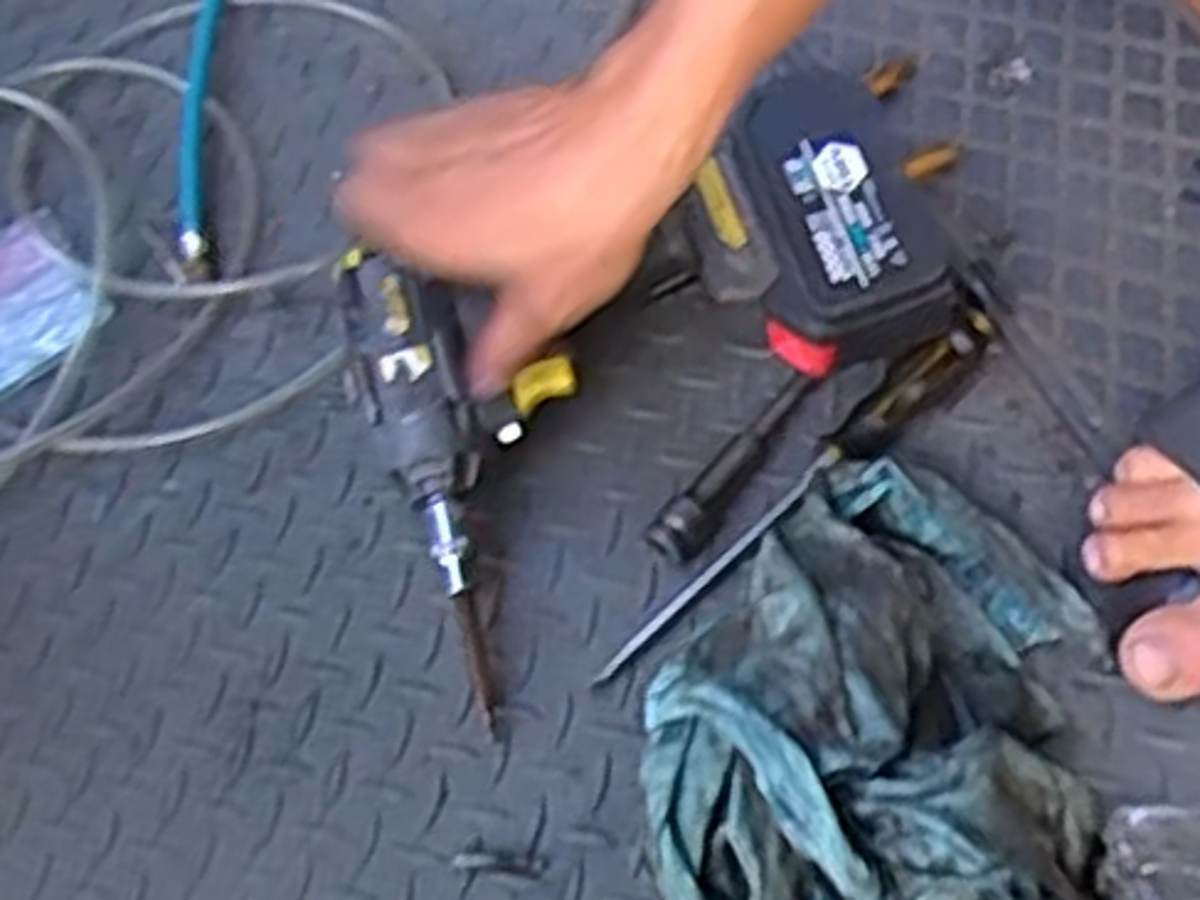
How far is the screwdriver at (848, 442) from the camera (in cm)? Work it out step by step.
Edges: (599, 673), (994, 341)
Real span across the view ≈ 23.0 cm
Span in the image = √((994 − 599)² + (673 − 341)²) = 516 px
Focal length ≈ 1430 px
Depth = focal length × real span ÷ span in the image = 1430 × 23.0 ÷ 516 = 63.7 cm
